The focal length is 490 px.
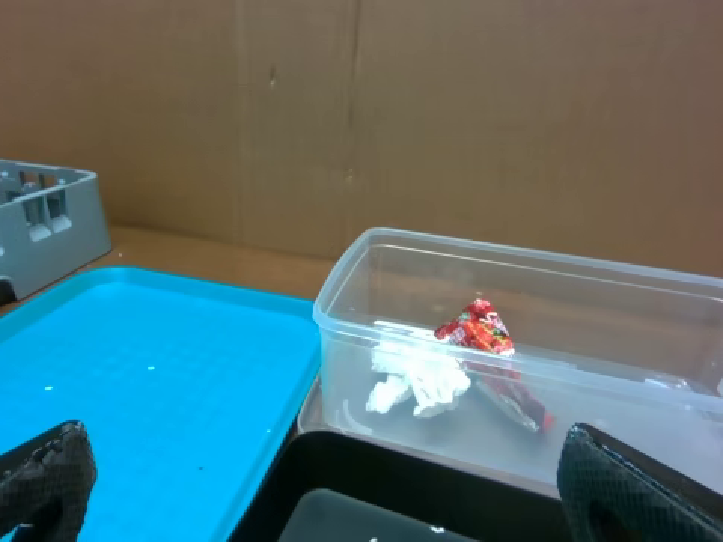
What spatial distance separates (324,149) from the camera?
0.599 metres

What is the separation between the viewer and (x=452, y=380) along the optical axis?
308mm

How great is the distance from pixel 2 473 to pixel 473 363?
0.855ft

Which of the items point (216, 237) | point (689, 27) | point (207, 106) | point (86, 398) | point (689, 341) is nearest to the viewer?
point (86, 398)

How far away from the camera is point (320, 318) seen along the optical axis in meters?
0.317

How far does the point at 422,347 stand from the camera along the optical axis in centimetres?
30.0

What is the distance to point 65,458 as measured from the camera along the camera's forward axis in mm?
82

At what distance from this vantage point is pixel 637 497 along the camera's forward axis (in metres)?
0.075

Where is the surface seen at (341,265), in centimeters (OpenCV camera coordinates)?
(-1.6, -0.4, 38.0)

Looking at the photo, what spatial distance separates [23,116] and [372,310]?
0.625 m

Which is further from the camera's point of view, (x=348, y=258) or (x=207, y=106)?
(x=207, y=106)

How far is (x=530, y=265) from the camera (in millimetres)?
449

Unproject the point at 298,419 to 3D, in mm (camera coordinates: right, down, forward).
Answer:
(-46, 107, 351)

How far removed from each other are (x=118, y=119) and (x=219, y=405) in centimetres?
48.3

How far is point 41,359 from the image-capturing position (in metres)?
0.398

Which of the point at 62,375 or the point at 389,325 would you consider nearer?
the point at 62,375

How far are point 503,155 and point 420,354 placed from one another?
33.2 centimetres

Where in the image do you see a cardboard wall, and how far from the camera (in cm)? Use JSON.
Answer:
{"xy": [449, 121], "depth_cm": 55.3}
